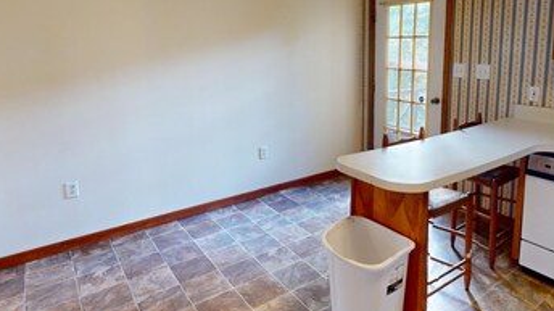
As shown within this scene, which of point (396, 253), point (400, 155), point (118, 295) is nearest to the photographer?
point (396, 253)

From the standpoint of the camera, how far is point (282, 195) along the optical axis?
3746mm

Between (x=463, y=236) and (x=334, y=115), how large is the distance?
190 cm

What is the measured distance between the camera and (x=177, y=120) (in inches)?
126

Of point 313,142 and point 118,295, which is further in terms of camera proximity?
point 313,142

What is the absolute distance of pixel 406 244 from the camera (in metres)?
1.63

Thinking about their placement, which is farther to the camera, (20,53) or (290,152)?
(290,152)

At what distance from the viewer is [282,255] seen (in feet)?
9.05

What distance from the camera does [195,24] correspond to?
3.06m

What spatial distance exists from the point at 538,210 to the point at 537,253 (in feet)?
0.89

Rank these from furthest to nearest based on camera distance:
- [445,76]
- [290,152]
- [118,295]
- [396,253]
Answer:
[290,152] > [445,76] > [118,295] > [396,253]

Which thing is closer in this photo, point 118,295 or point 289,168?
point 118,295

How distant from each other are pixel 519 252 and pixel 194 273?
2040 mm

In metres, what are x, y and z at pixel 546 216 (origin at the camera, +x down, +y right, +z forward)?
(0.36, 1.56, 2.04)

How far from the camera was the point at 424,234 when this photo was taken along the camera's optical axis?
5.27 ft

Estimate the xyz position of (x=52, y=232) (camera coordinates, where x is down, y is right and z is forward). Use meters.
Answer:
(0.49, -1.45, 2.97)

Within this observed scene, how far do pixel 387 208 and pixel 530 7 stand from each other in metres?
1.85

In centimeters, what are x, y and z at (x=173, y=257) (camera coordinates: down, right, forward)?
(66, -65, 287)

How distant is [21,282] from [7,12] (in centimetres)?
163

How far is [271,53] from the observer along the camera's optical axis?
11.3ft

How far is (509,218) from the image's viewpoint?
8.83ft

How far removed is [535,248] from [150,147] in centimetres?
273

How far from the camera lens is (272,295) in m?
2.36
